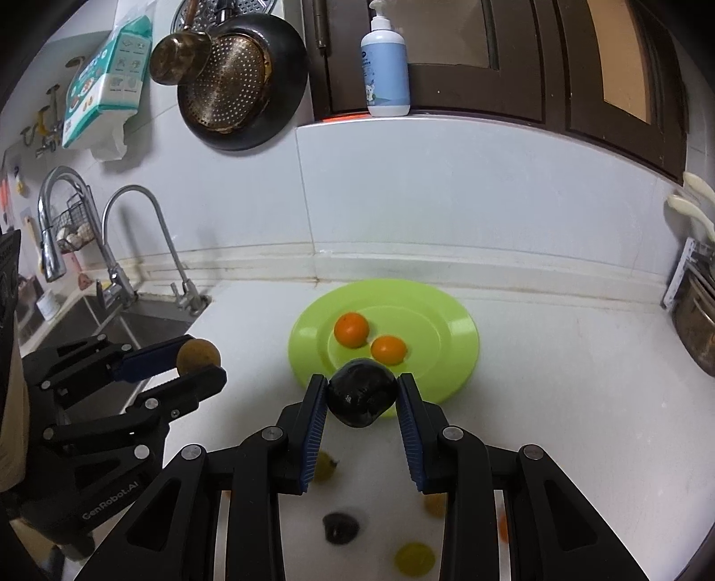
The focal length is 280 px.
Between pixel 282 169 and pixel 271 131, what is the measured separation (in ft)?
0.208

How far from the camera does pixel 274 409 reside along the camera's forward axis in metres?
0.264

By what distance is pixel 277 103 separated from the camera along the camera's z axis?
27.1cm

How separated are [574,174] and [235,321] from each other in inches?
21.67

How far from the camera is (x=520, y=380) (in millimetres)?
263

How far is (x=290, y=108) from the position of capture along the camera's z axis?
286mm

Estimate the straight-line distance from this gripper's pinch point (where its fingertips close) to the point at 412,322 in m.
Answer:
0.228

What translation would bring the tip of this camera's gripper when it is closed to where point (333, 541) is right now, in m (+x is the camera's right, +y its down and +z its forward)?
(-0.022, 0.134, 0.017)

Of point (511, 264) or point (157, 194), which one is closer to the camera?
point (511, 264)

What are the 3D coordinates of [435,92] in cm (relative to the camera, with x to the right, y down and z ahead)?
(10.9, -31.8, 30.5)

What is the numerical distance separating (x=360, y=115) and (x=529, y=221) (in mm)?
288

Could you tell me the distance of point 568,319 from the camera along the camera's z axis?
0.326 meters

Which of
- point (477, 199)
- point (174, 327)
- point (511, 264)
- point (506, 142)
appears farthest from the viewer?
point (174, 327)

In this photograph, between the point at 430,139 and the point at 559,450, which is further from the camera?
the point at 430,139

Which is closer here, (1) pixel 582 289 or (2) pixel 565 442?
(2) pixel 565 442

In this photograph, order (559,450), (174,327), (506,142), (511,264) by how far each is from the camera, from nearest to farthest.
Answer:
(559,450), (506,142), (511,264), (174,327)

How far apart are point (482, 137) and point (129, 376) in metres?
0.422

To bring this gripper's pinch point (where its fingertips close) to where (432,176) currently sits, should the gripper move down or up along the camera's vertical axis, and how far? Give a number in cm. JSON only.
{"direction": "up", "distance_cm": 21.2}

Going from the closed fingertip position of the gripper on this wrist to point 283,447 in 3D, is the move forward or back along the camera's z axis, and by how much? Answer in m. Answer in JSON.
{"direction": "back", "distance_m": 0.056}

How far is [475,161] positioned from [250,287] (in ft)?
1.355

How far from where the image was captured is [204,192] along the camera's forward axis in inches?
15.75

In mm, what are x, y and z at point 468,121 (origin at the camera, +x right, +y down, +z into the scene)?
(136, -236, 272)

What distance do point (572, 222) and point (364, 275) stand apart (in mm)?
347

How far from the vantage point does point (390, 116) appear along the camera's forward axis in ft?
0.974

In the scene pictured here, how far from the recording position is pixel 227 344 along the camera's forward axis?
13.69 inches

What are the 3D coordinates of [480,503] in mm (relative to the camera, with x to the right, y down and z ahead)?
(28, 45, 47)

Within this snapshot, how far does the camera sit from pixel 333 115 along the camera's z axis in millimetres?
352
